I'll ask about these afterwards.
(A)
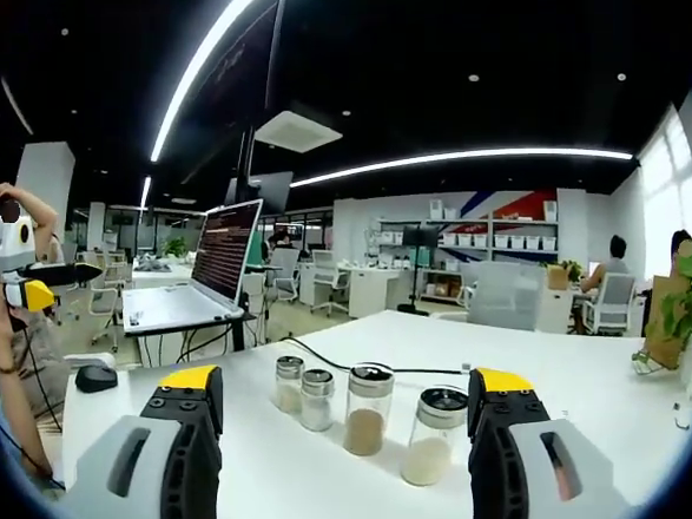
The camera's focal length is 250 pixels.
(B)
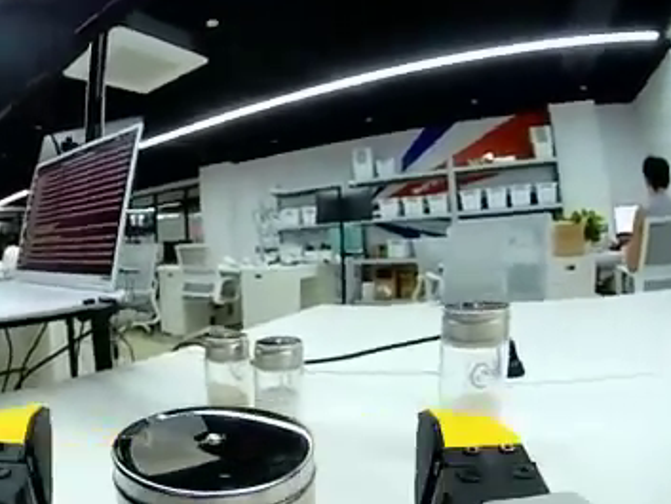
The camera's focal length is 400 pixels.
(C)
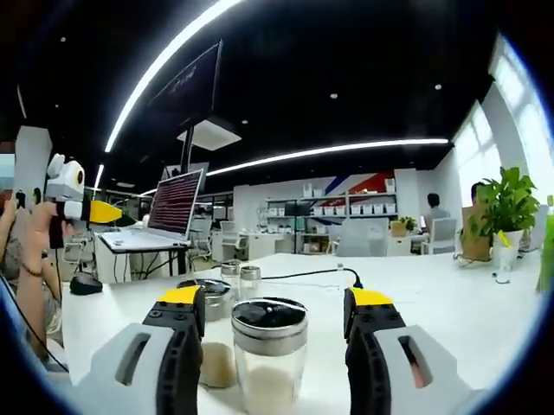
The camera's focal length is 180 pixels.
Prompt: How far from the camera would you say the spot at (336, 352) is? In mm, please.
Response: ~185 mm.

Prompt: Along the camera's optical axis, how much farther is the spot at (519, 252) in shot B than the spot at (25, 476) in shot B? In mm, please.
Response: ~1351 mm.

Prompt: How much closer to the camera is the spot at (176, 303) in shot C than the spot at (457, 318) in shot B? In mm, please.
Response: 198 mm.

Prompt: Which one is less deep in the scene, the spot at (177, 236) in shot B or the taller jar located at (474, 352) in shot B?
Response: The taller jar located at (474, 352) in shot B.

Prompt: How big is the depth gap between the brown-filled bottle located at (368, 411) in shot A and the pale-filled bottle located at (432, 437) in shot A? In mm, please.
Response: ~60 mm.

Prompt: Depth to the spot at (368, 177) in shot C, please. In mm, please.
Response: ~4508 mm.

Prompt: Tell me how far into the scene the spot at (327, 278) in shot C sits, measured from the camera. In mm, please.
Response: ~577 mm.

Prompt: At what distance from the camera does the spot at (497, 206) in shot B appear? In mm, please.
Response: ~4537 mm.

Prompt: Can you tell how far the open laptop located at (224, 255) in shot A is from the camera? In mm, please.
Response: ~551 mm.

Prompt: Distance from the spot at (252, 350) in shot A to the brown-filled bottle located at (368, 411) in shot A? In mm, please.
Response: ~418 mm.

